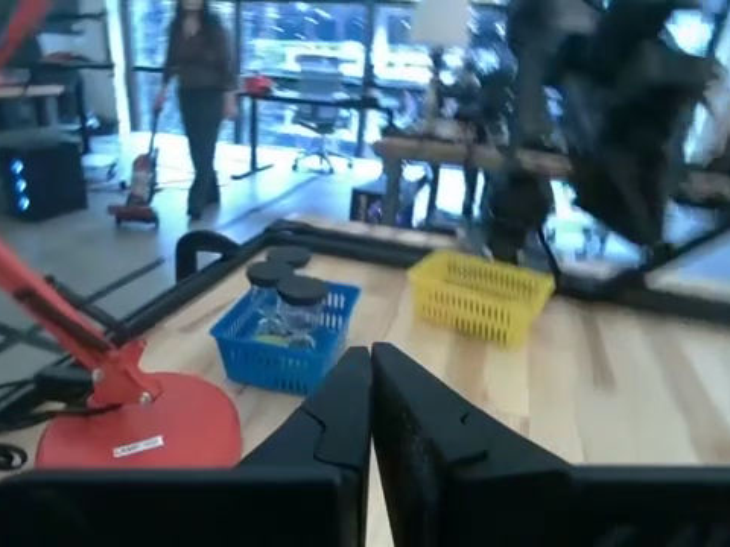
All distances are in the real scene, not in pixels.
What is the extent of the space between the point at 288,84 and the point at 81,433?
4520 mm

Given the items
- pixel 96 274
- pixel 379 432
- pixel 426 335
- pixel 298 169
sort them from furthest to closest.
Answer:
pixel 298 169, pixel 96 274, pixel 426 335, pixel 379 432

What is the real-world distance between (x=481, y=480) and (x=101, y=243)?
132.96 inches

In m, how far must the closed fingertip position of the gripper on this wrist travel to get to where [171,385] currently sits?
0.348

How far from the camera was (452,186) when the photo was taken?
3.007m

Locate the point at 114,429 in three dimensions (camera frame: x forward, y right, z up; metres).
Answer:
(0.349, -0.185, -0.116)

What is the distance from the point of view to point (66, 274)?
255.7 centimetres

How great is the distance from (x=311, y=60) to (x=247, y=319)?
4.310 meters

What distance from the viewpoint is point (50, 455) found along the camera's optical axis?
1.053ft

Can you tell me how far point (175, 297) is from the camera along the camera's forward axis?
582mm

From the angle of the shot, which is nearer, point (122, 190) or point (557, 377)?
point (557, 377)

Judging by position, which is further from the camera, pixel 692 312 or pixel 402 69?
pixel 402 69

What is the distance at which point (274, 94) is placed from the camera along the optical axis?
4.455 meters

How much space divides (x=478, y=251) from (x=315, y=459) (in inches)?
28.31

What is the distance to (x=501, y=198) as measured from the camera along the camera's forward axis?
2.238 ft

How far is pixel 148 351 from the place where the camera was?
1.619ft

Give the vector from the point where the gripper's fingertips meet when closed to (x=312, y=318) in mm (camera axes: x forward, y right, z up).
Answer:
(330, -49, -20)

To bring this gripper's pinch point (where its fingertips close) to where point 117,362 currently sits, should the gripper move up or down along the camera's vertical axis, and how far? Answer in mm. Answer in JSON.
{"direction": "down", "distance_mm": 42}

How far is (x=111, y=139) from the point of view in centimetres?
431.8

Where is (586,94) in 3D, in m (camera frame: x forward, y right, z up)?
(0.428, 0.185, 0.150)

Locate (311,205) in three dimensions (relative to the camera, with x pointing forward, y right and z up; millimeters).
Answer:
(3983, -443, 547)

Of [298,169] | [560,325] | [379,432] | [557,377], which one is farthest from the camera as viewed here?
[298,169]

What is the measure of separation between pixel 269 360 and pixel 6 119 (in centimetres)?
383.3

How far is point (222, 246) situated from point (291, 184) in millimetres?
3975

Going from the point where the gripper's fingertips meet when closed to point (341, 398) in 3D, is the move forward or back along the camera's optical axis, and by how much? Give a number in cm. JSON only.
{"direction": "back", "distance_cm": 3.3}

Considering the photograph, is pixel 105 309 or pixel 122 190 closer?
pixel 105 309

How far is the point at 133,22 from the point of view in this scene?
13.837 feet
